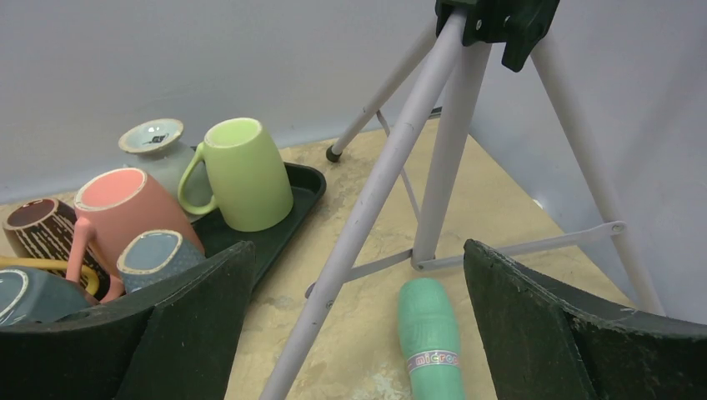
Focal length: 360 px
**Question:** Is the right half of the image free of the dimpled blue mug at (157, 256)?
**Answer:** Yes.

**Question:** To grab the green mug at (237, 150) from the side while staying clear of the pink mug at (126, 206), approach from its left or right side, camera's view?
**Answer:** Right.

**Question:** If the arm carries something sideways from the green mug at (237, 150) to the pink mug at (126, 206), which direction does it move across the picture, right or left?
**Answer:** Left.

